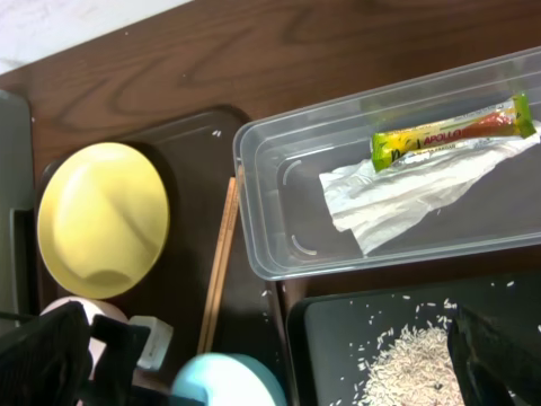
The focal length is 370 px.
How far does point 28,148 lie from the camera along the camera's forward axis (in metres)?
0.496

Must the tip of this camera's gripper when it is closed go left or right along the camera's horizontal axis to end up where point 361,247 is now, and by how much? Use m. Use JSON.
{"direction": "right", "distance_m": 0.090}

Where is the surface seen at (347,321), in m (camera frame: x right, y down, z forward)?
(0.076, 0.117, 0.361)

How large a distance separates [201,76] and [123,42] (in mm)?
133

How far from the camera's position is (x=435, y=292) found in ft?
1.130

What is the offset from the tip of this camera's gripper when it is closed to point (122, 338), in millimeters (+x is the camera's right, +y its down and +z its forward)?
(-128, 85, 223)

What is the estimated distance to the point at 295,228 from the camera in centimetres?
38.5

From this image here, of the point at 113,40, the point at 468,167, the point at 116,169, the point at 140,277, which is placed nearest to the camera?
the point at 468,167

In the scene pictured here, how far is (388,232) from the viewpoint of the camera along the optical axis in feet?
1.129

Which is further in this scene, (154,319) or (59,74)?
(59,74)

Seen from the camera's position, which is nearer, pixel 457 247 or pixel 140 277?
pixel 457 247

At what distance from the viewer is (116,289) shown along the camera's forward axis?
0.424m

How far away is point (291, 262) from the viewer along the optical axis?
1.249 feet

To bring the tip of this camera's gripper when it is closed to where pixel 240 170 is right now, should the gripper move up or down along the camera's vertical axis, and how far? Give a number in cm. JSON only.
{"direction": "up", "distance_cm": 6.1}

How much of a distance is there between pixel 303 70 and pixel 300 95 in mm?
29

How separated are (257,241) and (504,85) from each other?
9.70 inches

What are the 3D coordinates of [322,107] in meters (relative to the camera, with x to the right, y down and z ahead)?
(0.044, -0.080, 0.306)

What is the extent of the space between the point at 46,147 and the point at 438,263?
0.508 metres

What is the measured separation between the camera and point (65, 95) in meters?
0.497

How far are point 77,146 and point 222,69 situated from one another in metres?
0.221

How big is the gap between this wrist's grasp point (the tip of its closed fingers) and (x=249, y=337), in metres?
0.309

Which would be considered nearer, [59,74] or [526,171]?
[526,171]

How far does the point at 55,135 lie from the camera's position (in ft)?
1.617

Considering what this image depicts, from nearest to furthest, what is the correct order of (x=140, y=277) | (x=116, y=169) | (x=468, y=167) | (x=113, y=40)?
1. (x=468, y=167)
2. (x=140, y=277)
3. (x=116, y=169)
4. (x=113, y=40)

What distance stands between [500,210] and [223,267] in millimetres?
278

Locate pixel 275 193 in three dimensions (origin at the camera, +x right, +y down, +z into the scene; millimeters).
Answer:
(5, -10, 391)

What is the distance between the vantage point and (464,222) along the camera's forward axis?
0.343 metres
